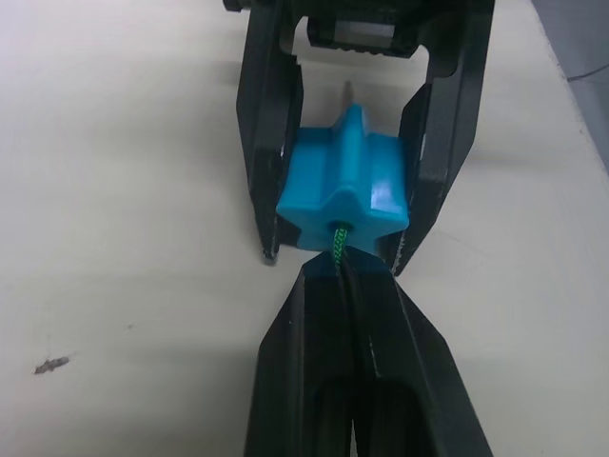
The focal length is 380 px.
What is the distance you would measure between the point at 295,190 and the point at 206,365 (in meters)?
0.047

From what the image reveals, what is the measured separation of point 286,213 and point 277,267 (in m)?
0.020

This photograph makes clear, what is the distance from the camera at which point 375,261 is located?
0.084 meters

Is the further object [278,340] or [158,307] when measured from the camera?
[158,307]

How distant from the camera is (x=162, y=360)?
9.0 centimetres

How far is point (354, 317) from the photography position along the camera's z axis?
67 millimetres

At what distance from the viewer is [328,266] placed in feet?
0.268

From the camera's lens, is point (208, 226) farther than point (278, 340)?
Yes

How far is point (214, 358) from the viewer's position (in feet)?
0.298

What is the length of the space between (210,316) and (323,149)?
0.172 feet

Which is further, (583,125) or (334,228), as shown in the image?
(583,125)

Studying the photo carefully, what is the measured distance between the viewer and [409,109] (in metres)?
0.105

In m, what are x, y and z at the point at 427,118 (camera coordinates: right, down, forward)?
(0.029, -0.026, 0.089)

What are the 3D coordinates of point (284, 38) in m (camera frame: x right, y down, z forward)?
(-0.006, -0.050, 0.099)

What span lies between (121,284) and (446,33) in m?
0.110

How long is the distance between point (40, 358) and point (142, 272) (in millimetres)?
30

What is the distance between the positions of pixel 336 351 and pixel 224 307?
46 mm

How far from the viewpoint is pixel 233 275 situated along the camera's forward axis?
10.3cm

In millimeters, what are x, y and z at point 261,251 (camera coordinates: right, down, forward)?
(-13, 7, 108)

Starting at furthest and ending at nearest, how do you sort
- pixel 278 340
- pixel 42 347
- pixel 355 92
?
pixel 355 92, pixel 42 347, pixel 278 340

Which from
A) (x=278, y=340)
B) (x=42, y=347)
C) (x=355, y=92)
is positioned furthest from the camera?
(x=355, y=92)

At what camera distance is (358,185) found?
0.286 feet

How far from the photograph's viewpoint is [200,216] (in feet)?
0.361
